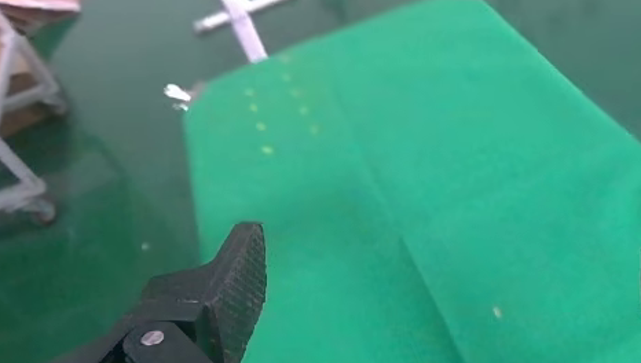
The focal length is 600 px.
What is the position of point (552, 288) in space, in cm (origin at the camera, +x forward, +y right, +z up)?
(59.6, 24.2, -11.2)

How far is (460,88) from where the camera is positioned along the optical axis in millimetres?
876

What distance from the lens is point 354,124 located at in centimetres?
91.8

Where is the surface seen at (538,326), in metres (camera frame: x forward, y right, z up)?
(0.573, 0.219, -0.146)

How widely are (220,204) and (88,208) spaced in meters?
1.257

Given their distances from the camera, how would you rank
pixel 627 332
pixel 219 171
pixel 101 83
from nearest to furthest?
pixel 627 332 → pixel 219 171 → pixel 101 83

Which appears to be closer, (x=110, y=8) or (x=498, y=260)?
(x=498, y=260)

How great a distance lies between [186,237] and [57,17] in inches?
79.52

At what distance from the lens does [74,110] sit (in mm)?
2538

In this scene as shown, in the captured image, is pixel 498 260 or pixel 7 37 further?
pixel 7 37

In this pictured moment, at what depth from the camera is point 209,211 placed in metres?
0.913

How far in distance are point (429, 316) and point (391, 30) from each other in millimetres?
586

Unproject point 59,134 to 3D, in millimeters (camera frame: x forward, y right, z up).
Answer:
(2447, -960, 174)

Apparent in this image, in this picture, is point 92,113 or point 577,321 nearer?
point 577,321

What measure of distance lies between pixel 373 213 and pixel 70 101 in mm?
2149

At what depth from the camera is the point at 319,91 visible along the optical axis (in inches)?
39.93

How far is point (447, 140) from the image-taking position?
81.4 centimetres

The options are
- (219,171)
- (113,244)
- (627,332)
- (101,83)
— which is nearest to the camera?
(627,332)

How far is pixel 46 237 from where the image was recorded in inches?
78.71

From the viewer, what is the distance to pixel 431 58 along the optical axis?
0.957m

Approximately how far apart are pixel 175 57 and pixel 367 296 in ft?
6.879

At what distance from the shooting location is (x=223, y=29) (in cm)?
260.2

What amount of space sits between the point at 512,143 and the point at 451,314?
25.8 centimetres
